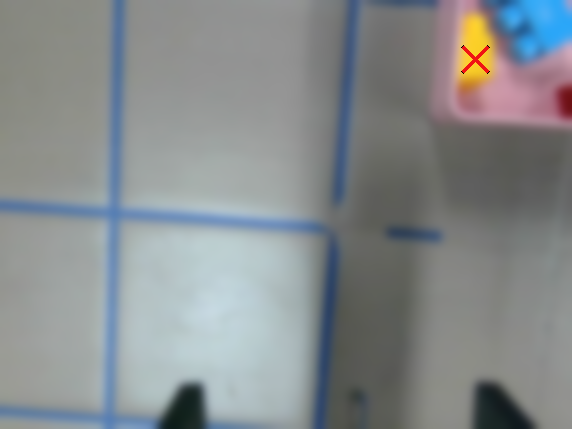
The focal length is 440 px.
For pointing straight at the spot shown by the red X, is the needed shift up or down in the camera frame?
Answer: Up
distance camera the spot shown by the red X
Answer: 0.395 m
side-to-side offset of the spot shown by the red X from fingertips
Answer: Right 0.134 m
